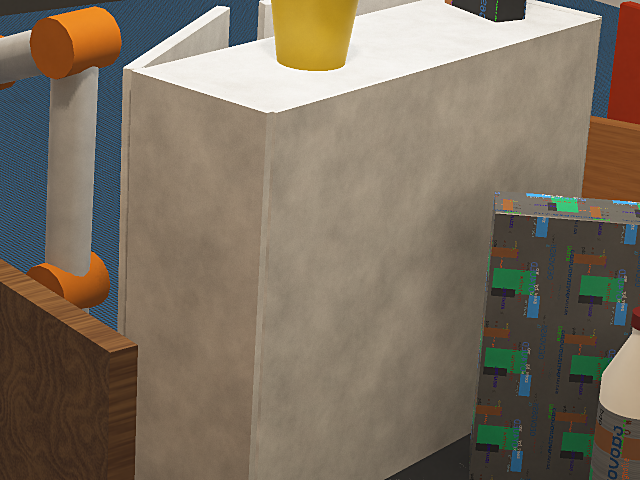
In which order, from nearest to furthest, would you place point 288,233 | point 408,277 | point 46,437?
1. point 46,437
2. point 288,233
3. point 408,277

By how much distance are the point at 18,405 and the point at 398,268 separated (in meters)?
0.596

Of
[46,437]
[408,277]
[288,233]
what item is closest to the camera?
[46,437]

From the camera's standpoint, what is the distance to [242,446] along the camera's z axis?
164.6cm

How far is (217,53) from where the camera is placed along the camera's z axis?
1.690 meters

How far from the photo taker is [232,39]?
21.761 feet

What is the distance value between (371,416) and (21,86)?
4349 mm

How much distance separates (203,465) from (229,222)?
24.1 cm

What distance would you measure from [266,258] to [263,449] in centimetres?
18.3

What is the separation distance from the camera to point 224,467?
1668 mm

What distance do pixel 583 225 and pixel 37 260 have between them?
3.021 m

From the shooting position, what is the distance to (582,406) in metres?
1.792

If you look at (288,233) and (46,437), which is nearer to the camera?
(46,437)

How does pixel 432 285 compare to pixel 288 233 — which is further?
pixel 432 285

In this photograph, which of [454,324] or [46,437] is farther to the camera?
[454,324]

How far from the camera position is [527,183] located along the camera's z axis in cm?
187.5

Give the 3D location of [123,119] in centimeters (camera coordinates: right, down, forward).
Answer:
(-17.4, -10.6, 164.8)

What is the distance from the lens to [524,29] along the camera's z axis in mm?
1837

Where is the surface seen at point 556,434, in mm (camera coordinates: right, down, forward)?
(229, 188, 1805)

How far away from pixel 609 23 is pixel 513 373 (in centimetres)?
555.0

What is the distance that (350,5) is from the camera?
64.59 inches

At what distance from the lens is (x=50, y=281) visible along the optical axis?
5.835 ft

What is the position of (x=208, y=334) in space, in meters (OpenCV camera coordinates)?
(-0.098, 0.083, 1.639)
